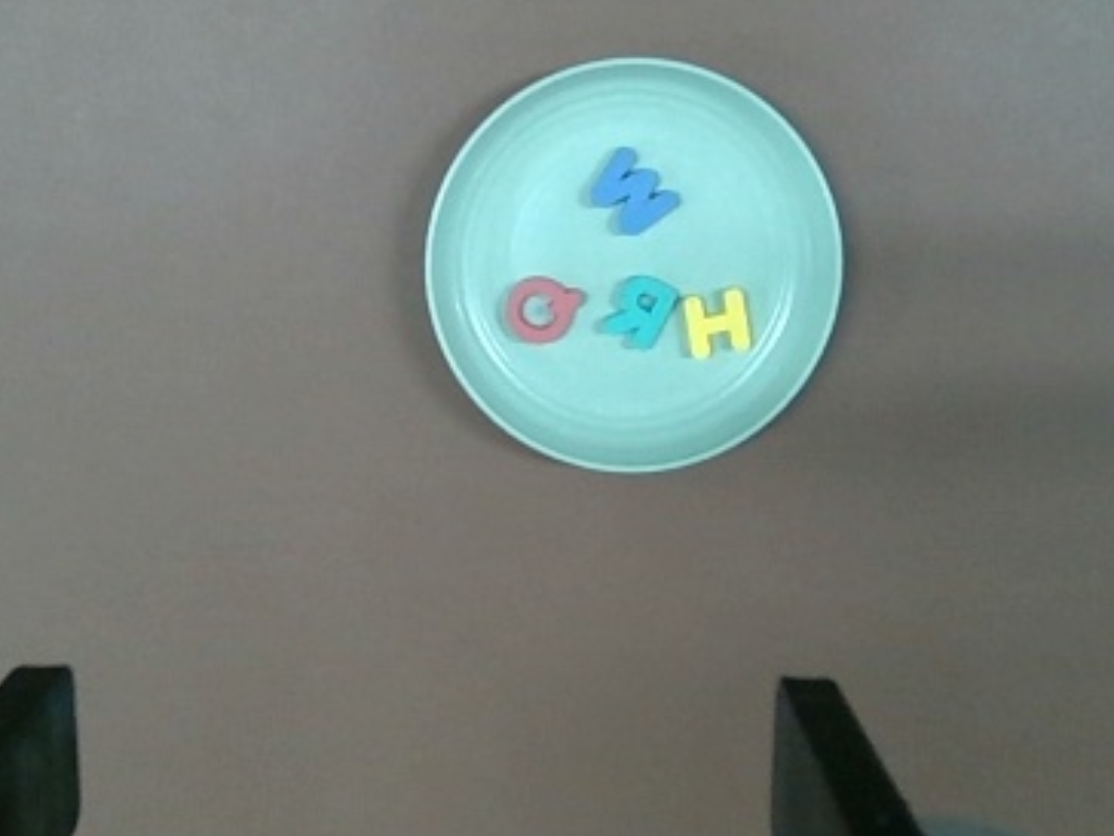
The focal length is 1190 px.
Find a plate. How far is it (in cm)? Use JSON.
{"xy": [631, 243], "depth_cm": 58.7}
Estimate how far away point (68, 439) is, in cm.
60.5
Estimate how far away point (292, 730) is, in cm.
62.4
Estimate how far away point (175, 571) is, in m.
0.613
